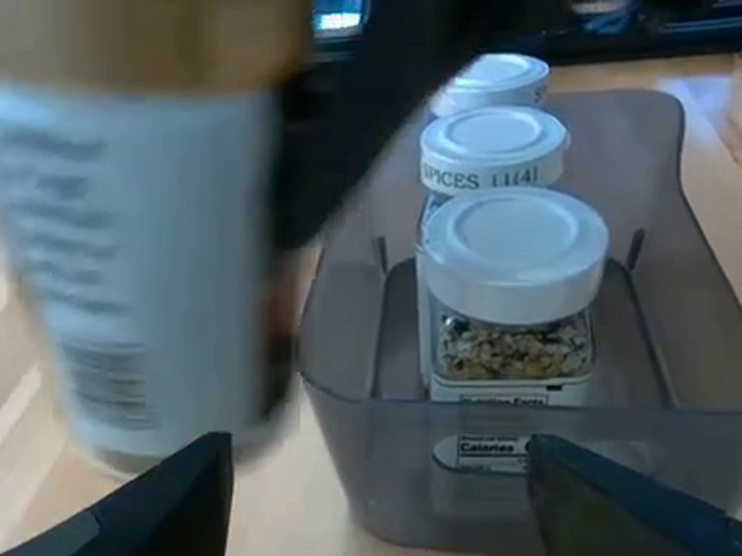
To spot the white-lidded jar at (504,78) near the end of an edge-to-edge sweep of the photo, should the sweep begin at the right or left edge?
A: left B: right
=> A: left
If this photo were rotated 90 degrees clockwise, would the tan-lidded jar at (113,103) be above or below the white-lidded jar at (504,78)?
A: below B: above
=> B: above
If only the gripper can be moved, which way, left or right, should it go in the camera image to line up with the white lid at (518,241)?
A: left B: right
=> B: right
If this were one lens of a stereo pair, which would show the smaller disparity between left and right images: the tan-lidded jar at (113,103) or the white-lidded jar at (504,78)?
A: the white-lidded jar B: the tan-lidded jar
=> A: the white-lidded jar
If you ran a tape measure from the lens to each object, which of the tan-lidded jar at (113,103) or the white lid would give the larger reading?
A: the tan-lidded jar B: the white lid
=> B: the white lid
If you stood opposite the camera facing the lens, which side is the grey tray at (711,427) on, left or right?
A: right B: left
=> B: left
